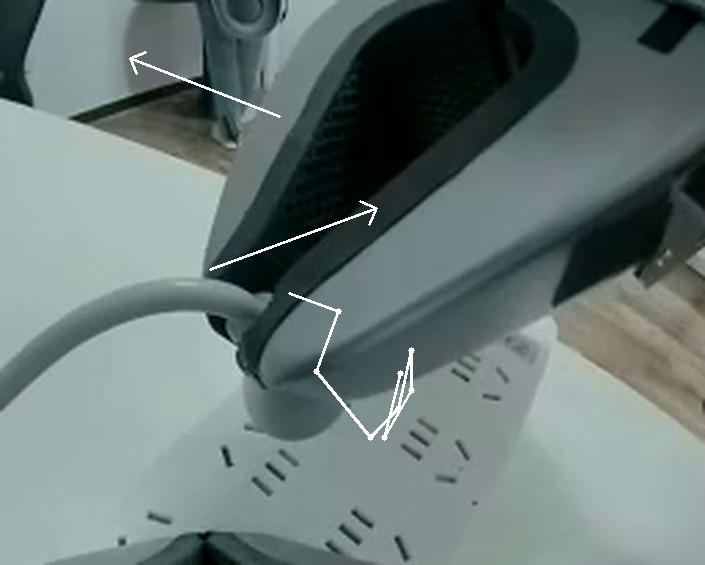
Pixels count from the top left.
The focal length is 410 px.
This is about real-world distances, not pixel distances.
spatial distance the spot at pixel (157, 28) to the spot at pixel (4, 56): 1.38 meters
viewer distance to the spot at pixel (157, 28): 2.34 meters
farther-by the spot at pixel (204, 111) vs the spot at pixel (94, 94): 0.50 meters
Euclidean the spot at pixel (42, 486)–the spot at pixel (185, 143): 2.35 meters
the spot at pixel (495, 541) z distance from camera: 0.17 meters
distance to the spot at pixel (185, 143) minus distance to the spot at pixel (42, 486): 2.03 meters
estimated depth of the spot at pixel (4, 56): 1.18 meters
